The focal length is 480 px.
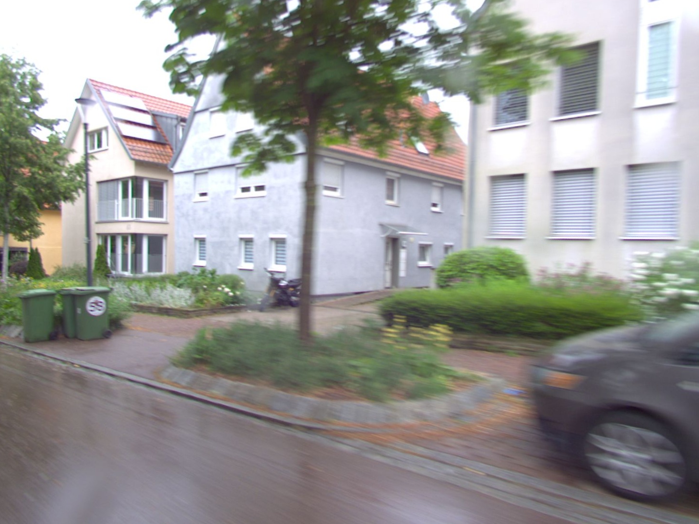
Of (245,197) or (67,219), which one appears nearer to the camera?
(245,197)

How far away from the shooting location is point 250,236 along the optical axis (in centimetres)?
1758

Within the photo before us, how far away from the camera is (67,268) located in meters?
27.0

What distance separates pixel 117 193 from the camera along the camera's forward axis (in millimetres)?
23806

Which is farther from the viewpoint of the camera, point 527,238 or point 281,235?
point 281,235

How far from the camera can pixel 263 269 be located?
17194mm

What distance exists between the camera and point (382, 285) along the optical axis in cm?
1935

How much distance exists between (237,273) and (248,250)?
3.12ft

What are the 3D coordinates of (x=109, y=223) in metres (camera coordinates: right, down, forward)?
(-12.79, -2.01, 24.44)

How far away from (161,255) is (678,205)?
25.6m

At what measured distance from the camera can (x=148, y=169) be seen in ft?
75.8

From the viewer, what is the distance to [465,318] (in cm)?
851

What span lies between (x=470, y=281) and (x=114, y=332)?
27.0ft

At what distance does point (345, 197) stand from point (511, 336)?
10.4m

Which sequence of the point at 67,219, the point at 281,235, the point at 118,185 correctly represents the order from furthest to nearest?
1. the point at 67,219
2. the point at 118,185
3. the point at 281,235

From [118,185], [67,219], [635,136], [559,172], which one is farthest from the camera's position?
[67,219]

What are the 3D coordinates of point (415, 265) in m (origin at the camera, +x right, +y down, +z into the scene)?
(2.82, 0.14, 21.28)

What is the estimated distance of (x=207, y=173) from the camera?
63.0ft

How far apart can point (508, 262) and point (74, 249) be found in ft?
82.0

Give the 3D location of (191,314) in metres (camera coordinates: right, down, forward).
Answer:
(-4.39, 1.41, 12.91)

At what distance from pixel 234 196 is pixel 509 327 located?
503 inches

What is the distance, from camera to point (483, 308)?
8.33 meters

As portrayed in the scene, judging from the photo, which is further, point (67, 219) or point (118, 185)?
point (67, 219)
